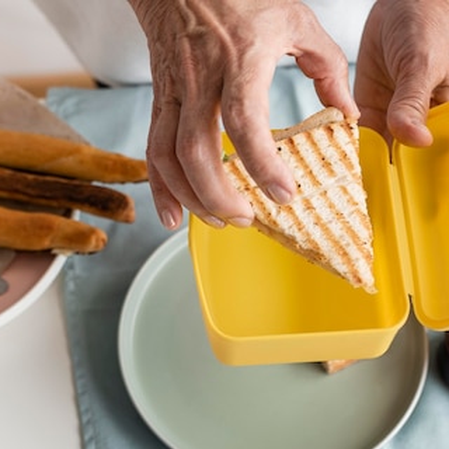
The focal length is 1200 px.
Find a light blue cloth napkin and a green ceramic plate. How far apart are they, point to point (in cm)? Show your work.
Light blue cloth napkin: at (435, 427), depth ≈ 91.1 cm
Green ceramic plate: at (254, 397), depth ≈ 91.2 cm
Offset across the image ≈ 14.0 cm
Depth offset = 91.2 − 91.1 = 0.1 cm
Distance = √(offset across the image² + depth offset²) = √(14.0² + 0.1²) = 14.0 cm
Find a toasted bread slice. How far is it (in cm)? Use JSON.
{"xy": [319, 198], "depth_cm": 80.6}
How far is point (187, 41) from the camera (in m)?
0.765
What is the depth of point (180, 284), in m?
0.949
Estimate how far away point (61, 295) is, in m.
0.954
